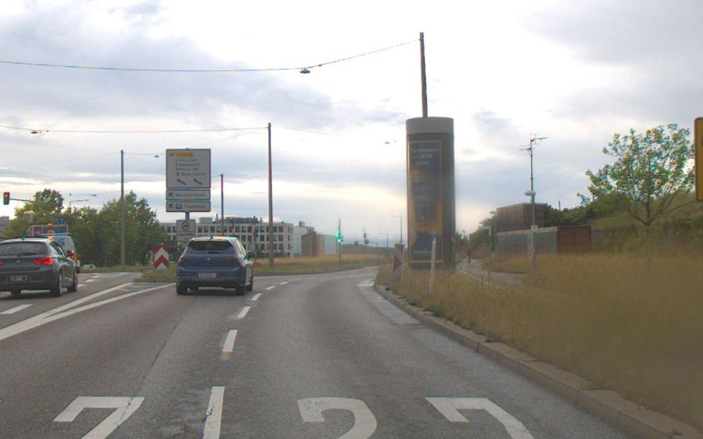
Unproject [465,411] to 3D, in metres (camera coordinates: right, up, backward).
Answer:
(1.01, -1.61, -8.97)

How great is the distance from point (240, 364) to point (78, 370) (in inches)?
73.9

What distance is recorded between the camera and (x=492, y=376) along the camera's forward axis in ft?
36.8

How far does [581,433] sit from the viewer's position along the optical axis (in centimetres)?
805

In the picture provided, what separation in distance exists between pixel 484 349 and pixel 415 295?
9.01m

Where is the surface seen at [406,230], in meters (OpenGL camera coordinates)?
(1.54, -0.30, -28.55)

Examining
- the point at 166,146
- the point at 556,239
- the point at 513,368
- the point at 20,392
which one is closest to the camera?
the point at 20,392

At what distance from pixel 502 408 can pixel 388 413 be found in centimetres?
110

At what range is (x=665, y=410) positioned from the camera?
818 centimetres

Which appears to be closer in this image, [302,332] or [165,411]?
[165,411]

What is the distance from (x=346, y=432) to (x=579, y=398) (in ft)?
8.28

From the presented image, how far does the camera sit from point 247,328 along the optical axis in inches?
660

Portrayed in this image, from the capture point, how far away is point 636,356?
10.5 metres

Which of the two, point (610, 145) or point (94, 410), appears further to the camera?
point (610, 145)

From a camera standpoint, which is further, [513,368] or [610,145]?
[610,145]

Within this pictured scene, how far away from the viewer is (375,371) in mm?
11547

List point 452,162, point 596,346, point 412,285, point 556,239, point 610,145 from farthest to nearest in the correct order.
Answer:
point 556,239
point 610,145
point 452,162
point 412,285
point 596,346

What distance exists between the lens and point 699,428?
24.7 feet

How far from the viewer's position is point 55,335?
15.3 metres

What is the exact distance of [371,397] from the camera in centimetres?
953

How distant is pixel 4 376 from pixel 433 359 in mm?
5157

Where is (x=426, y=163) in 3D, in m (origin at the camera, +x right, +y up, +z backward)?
(2.21, 1.59, -29.95)

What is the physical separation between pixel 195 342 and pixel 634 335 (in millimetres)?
6220
